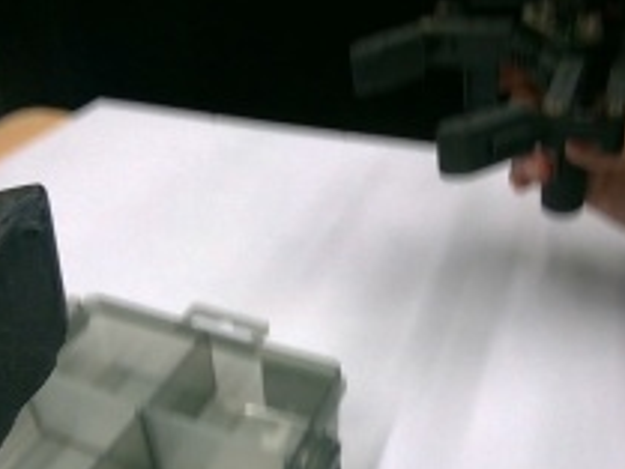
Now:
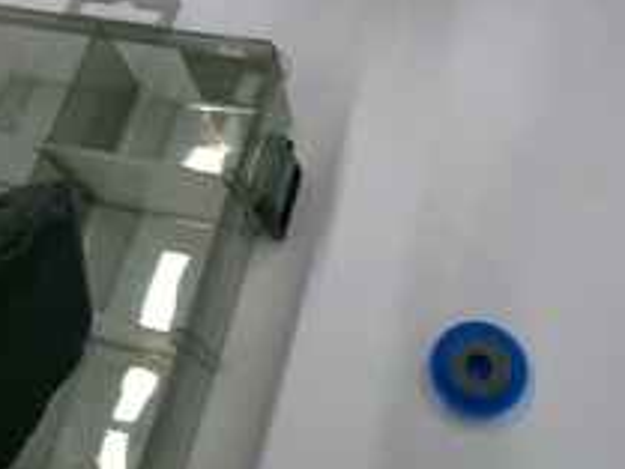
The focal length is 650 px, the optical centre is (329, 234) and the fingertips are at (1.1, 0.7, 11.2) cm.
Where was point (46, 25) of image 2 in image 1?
[162, 327]
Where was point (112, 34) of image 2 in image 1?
[213, 339]
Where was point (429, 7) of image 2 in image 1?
[458, 369]
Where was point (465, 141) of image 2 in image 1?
out of view
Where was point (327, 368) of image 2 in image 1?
out of view
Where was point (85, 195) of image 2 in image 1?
[149, 467]
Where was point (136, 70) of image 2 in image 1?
[219, 373]
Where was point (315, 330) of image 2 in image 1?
out of view
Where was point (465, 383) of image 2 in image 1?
out of view
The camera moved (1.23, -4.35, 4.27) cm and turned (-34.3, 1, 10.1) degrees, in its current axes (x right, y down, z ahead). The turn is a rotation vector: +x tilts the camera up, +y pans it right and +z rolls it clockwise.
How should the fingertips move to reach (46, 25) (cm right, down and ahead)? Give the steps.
Match in image 1: (162, 327)
Lens distortion: small
Without the rotation = (162, 327) rotated by (34.3, -1, -10.1) degrees = (118, -49)
Shift in y = -49 − 25 = -74 px
Pixels from centre = -49 − 234 = -283 px
Depth = (focal length × move down − pixels from centre × move ahead) / shift = (650 × (-4.35) − (-283) × 4.27) / (-74) = (-2827.5 − (-1208.41)) / (-74) = -1619.09 / (-74) = 21.9 cm
Right of the camera = (x − centre x) × depth / focal length = (46 − 329) × 21.9 / 650 = -9.5 cm
Down from the camera = (y − centre y) × depth / focal length = (25 − 234) × 21.9 / 650 = -7.0 cm
Offset = (right, down, depth) − fingertips = (-9.5, -7.0, 21.9) − (1.1, 0.7, 11.2) = (-10.6, -7.7, 10.7) cm
Would the fingertips close on that exact spot? no
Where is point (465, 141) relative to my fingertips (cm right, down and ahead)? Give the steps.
Match in image 1: out of view, so can't triangulate
Estimated depth ≈ 23.1 cm
Right of the camera = (x − centre x) × depth / focal length = (465 − 329) × 23.1 / 650 = 4.8 cm
Down from the camera = (y − centre y) × depth / focal length = (141 − 234) × 23.1 / 650 = -3.3 cm
Offset = (right, down, depth) − fingertips = (4.8, -3.3, 23.1) − (1.1, 0.7, 11.2) = (3.7, -4.0, 11.9) cm
Would the fingertips close on that exact spot? no
